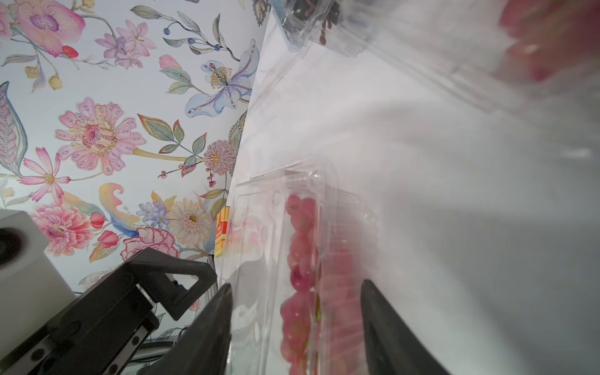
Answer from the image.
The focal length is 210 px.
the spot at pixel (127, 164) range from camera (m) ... 0.49
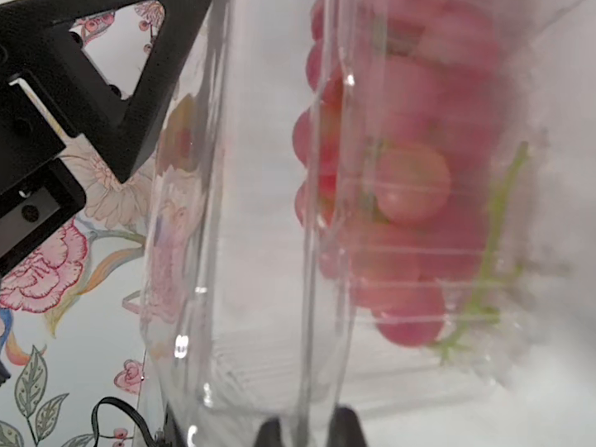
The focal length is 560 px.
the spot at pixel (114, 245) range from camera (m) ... 0.66
